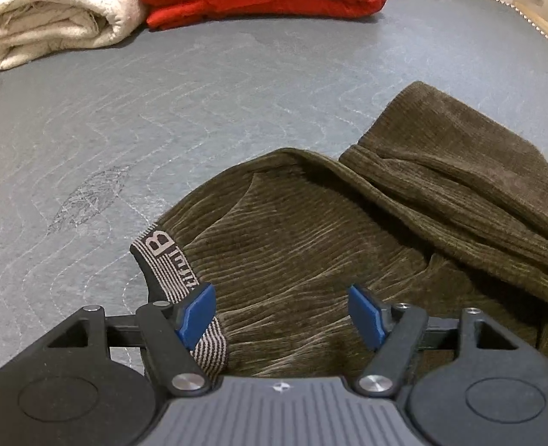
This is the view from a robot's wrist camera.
Prompt: Measure the straight-line distance from the folded brown pants at (379,233) to the point at (349,66).
Response: 34.1cm

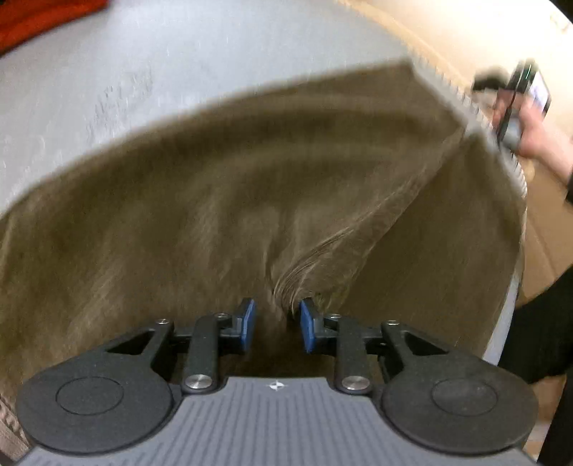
Prompt: Measure the straight-line distance from the grey mattress at (178,64) to the point at (220,72).
Response: 5.3cm

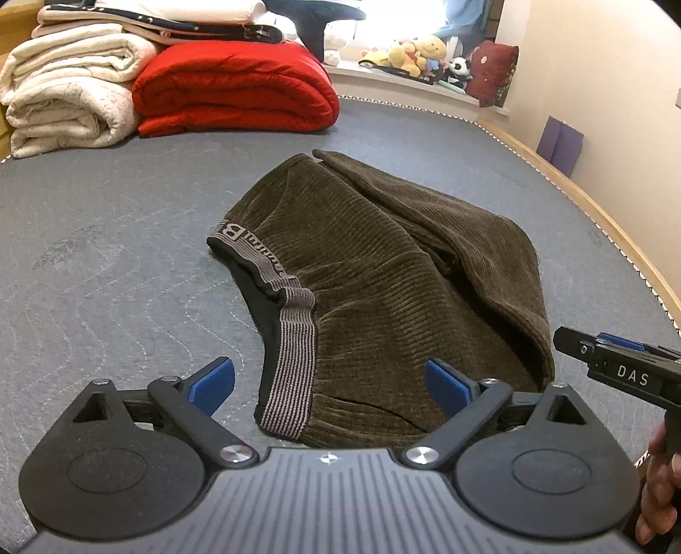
Prompt: Measure the straight-line distance from the grey quilted mattress at (107,273) to the point at (399,240).
Response: 37.0cm

